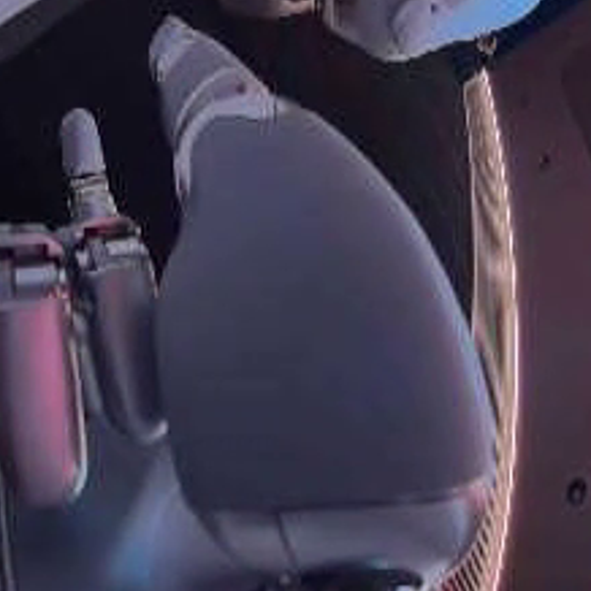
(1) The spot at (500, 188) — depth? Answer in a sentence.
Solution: The camera's distance to the spot at (500, 188) comes out to 192 cm.
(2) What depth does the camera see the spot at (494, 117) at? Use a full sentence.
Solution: In this image, the depth of the spot at (494, 117) is roughly 214 cm.
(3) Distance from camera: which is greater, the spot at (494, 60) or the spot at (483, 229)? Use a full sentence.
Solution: Of the spot at (494, 60) and the spot at (483, 229), the more distant from the viewpoint is the spot at (494, 60).
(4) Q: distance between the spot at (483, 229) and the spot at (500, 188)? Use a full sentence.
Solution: In the real scene, the spot at (483, 229) and the spot at (500, 188) are separated by 24 cm, point to point.
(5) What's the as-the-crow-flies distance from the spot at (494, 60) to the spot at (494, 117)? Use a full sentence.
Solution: The direct distance between the spot at (494, 60) and the spot at (494, 117) works out to 48 cm.
